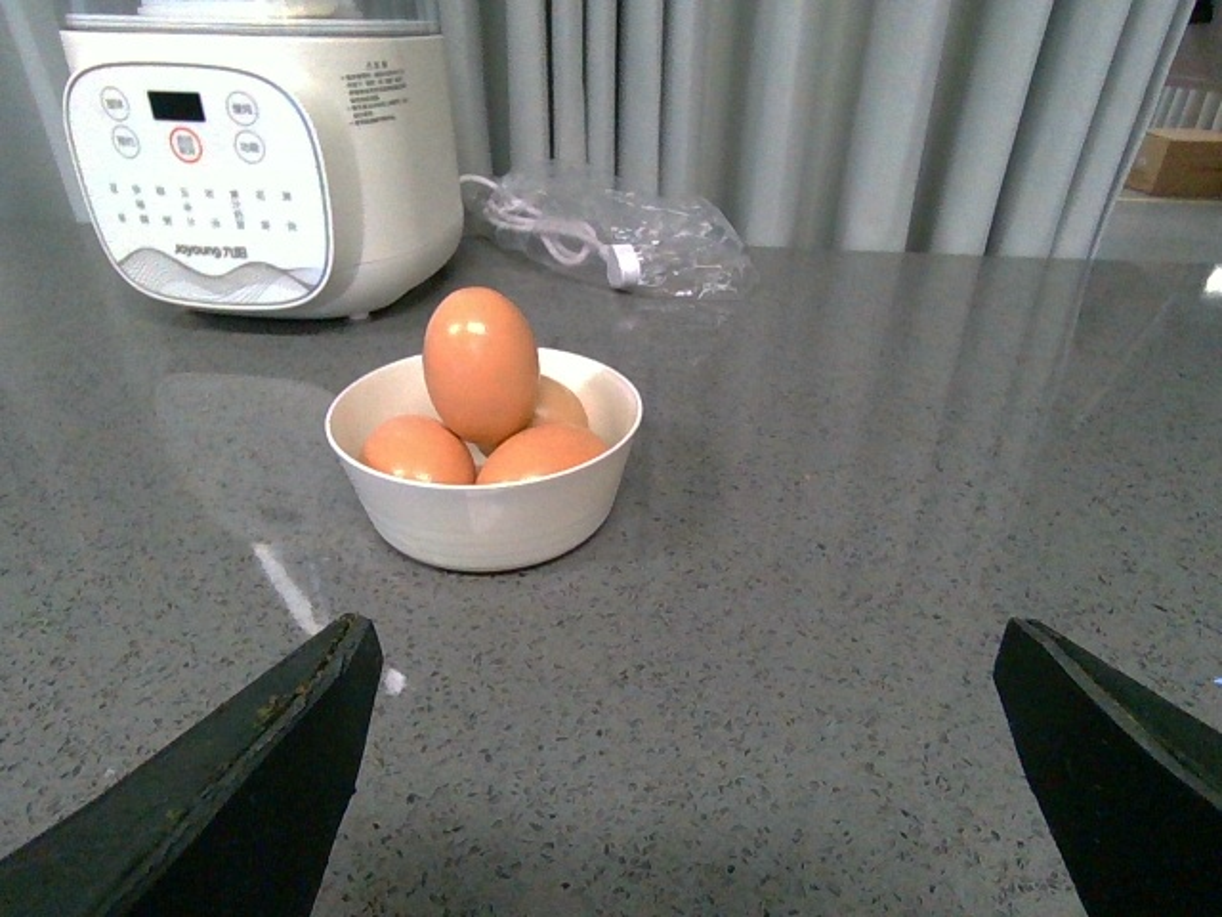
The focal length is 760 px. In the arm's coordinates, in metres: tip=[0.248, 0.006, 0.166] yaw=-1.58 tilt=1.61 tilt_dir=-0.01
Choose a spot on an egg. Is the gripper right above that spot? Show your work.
Egg: pixel (480, 365)
Spot straight below the gripper: below the picture
Offset right in the picture ≈ -0.057 m
Offset up in the picture ≈ 0.178 m
Picture right, in the arm's axes = (cos(yaw), sin(yaw)) = (cos(-1.58), sin(-1.58)) = (-0.009, -1.000)
Picture up, in the arm's axes = (-sin(yaw), cos(yaw)) = (1.000, -0.009)
Move = offset right × picture right + offset up × picture up = -0.057 × (-0.009, -1.000) + 0.178 × (1.000, -0.009) = (0.179, 0.055) m
Target = tip + move = (0.248, 0.006) + (0.179, 0.055) = (0.427, 0.061) m
Distance to move = √(0.179² + 0.055²) = 0.187 m
Lined up (within 0.02 m)? 0.187 ≥ 0.02, so no
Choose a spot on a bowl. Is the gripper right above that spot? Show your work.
Bowl: pixel (480, 522)
Spot straight below the gripper: below the picture
Offset right in the picture ≈ -0.054 m
Offset up in the picture ≈ 0.138 m
Picture right, in the arm's axes = (cos(yaw), sin(yaw)) = (cos(-1.58), sin(-1.58)) = (-0.009, -1.000)
Picture up, in the arm's axes = (-sin(yaw), cos(yaw)) = (1.000, -0.009)
Move = offset right × picture right + offset up × picture up = -0.054 × (-0.009, -1.000) + 0.138 × (1.000, -0.009) = (0.138, 0.053) m
Target = tip + move = (0.248, 0.006) + (0.138, 0.053) = (0.386, 0.059) m
Distance to move = √(0.138² + 0.053²) = 0.148 m
Lined up (within 0.02 m)? 0.148 ≥ 0.02, so no
